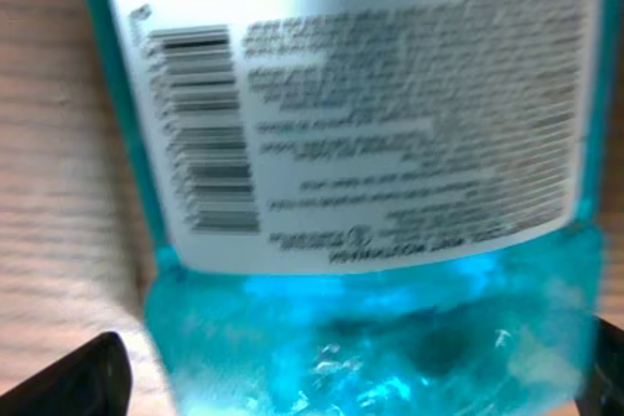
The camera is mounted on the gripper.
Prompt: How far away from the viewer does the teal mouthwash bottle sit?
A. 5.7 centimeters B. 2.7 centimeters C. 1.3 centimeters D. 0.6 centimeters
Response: A

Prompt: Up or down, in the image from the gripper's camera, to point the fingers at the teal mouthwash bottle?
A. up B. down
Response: A

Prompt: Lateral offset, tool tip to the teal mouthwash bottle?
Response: 0.3 centimeters to the right

